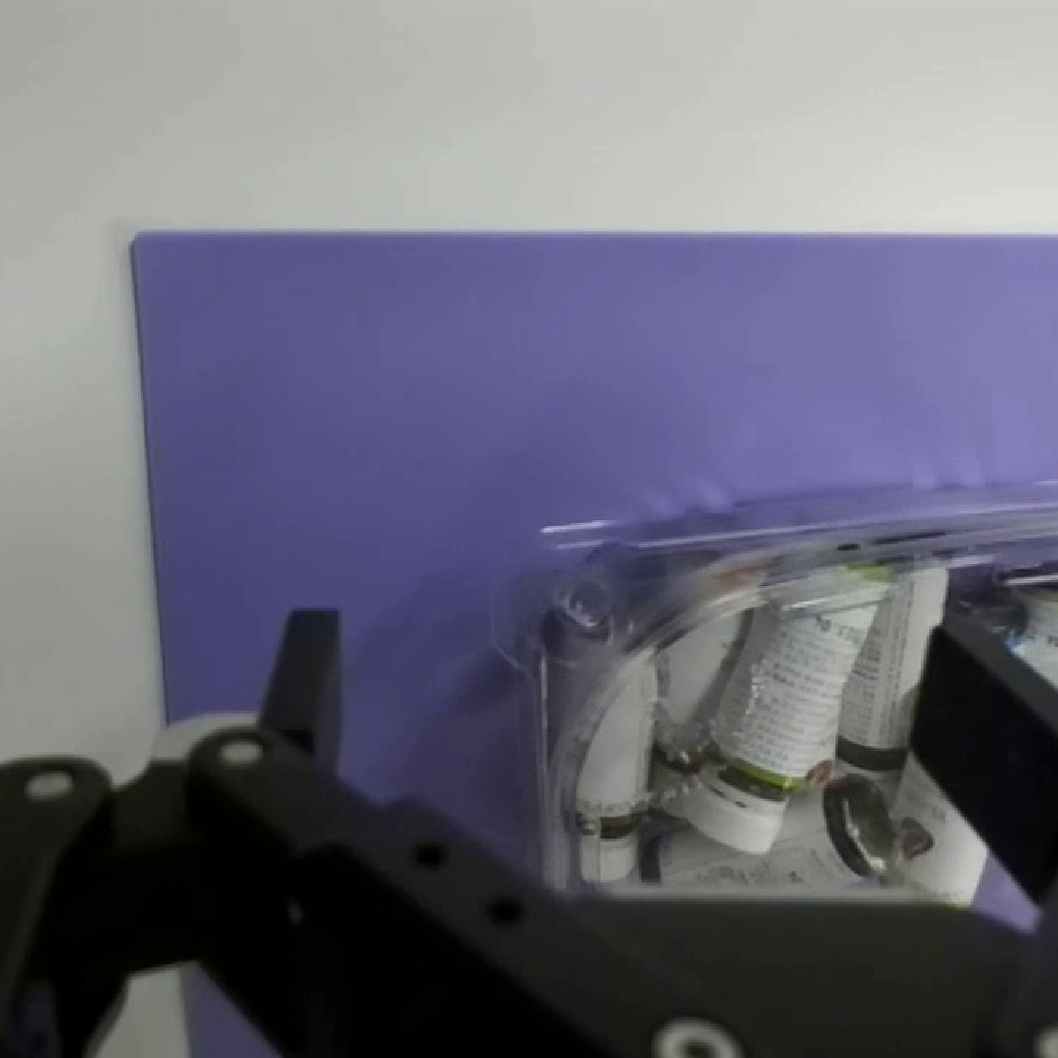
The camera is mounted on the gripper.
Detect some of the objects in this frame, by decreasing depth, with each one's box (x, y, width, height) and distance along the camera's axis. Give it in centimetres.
white paint tube: [576, 661, 82, 222]; 28.2 cm
white paint tube: [649, 613, 100, 200]; 27.3 cm
white paint tube: [642, 776, 256, 114]; 26.3 cm
white paint tube: [680, 566, 209, 286]; 25.6 cm

